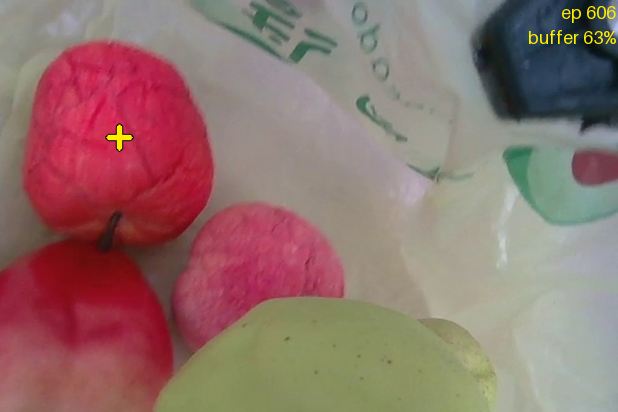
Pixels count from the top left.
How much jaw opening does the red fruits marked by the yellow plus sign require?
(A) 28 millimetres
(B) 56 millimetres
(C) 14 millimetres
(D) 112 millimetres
B
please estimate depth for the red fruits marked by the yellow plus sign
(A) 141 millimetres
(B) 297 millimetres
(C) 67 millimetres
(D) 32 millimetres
A
